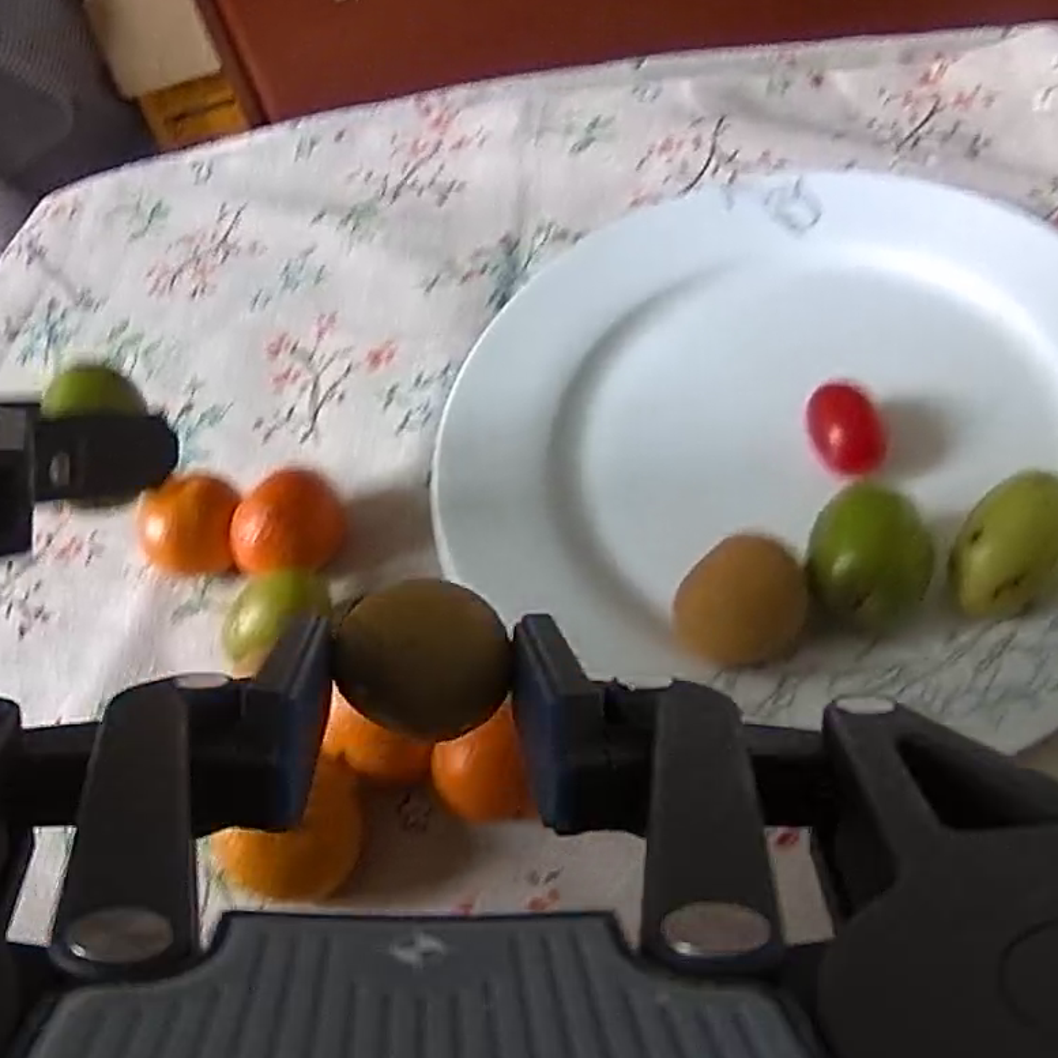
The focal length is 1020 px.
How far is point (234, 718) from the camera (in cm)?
10.2
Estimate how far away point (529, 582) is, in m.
0.241
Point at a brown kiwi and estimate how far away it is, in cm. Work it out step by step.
Pixel: (424, 658)
Endpoints: (394, 583), (453, 740)
Size in the image = sqrt((453 - 394)^2 + (740 - 583)^2) = 168 px
True size ≈ 2.3 cm
Distance = focal length * true size / size in the image = 1020 * 2.3 / 168 = 14.0 cm
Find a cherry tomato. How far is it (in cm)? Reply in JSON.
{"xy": [846, 426], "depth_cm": 23.5}
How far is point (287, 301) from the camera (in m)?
0.372
